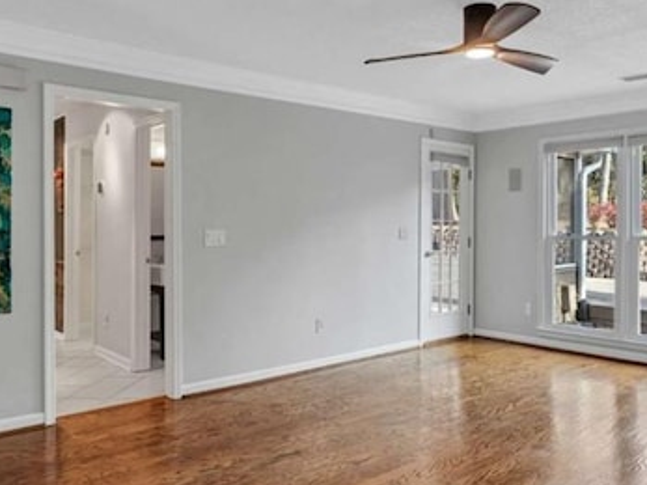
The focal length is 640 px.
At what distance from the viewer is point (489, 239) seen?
698cm

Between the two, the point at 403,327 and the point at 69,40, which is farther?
the point at 403,327

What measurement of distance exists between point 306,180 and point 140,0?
2.32 meters

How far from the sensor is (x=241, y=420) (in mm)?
4291

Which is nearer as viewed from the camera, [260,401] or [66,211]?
[260,401]

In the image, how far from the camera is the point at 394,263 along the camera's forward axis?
6328mm

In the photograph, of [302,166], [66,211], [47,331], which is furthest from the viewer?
[66,211]

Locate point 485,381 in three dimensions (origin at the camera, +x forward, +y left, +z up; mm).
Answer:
(5149, -1327, -1132)

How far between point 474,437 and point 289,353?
2.08 metres

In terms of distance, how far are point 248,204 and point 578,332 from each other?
3.51 meters

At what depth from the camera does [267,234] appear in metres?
5.34

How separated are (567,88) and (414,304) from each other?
2551 mm

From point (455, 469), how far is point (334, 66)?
3012 mm

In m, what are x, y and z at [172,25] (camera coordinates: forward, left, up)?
(3.99, 0.91, 1.32)

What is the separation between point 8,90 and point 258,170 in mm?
1862

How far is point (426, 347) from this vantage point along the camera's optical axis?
6.52m

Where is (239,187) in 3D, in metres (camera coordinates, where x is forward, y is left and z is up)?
(5.17, 0.66, 0.44)

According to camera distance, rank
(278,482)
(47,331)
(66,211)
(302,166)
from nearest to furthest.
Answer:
1. (278,482)
2. (47,331)
3. (302,166)
4. (66,211)

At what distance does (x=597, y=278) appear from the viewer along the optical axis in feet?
20.5

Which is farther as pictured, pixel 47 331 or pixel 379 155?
pixel 379 155

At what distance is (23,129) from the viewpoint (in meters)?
4.16

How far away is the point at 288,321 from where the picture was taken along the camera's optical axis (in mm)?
5491

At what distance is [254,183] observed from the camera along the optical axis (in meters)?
5.26
